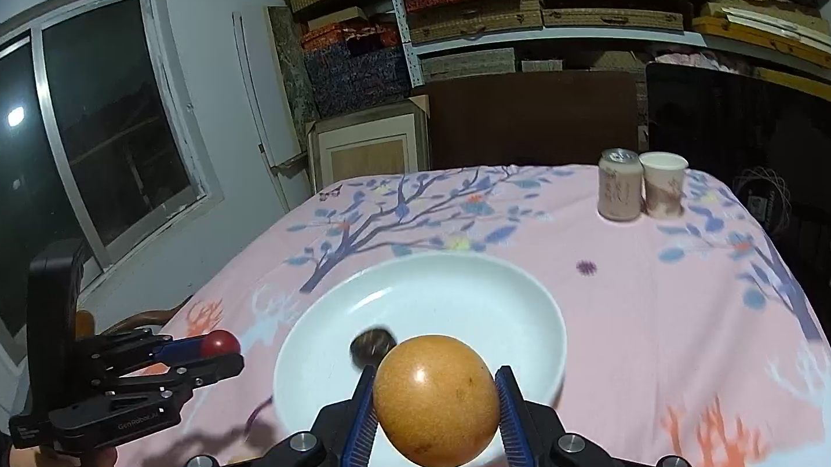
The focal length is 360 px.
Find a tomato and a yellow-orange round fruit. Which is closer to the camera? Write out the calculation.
Tomato: at (218, 343), depth ≈ 21.4 cm
Yellow-orange round fruit: at (436, 401), depth ≈ 9.5 cm
Depths: 9.5 < 21.4
Closer to the camera: yellow-orange round fruit
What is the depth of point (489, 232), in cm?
49.0
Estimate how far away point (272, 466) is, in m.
0.067
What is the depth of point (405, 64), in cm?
134.5
